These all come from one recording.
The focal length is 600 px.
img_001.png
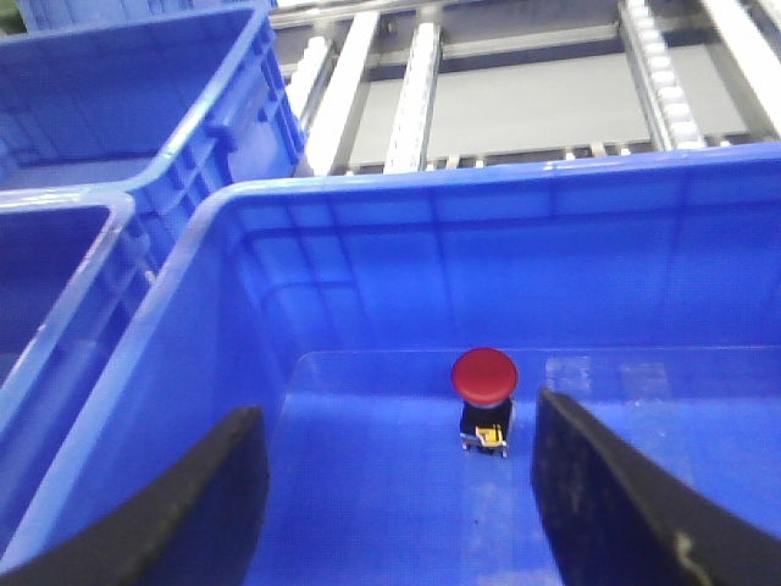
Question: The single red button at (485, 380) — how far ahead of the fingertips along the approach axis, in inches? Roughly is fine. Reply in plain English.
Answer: To be level with the single red button at (485, 380), the gripper must still advance 8 in.

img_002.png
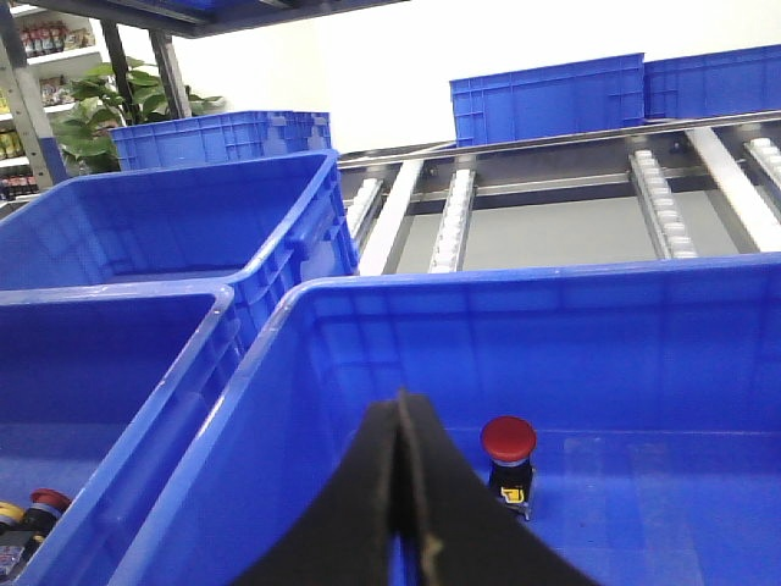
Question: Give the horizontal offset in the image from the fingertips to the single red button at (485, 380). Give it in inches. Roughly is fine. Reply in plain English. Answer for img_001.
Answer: In the left-right direction, the single red button at (485, 380) is displaced from the claw by 2 in right.

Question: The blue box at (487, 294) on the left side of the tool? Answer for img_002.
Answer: no

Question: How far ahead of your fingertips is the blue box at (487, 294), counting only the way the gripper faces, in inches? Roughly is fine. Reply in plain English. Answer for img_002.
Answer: Moving straight along its axis, the tool tip reaches the level of the blue box at (487, 294) after 13 in.

